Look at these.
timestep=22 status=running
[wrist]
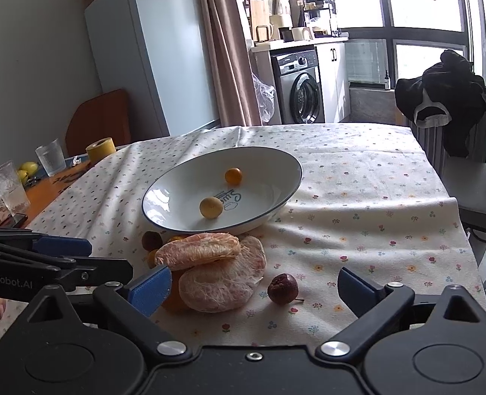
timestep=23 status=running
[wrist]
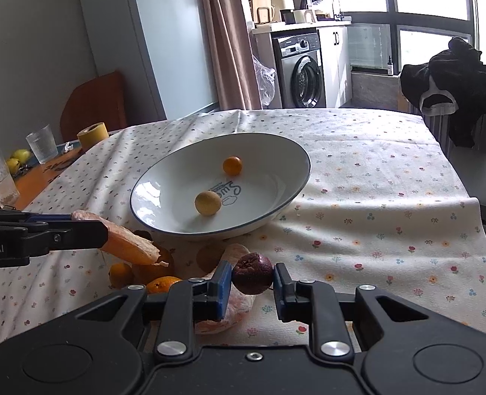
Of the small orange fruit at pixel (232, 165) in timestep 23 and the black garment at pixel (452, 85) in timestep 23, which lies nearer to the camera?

The small orange fruit.

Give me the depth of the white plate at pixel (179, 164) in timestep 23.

~37.1cm.

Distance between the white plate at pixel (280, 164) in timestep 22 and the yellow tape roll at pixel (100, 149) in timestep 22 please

~51.5cm.

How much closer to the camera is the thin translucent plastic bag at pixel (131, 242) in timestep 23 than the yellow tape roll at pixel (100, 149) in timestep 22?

46.5cm.

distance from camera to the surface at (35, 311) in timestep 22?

~6.3cm.

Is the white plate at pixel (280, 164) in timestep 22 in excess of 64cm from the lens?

No.

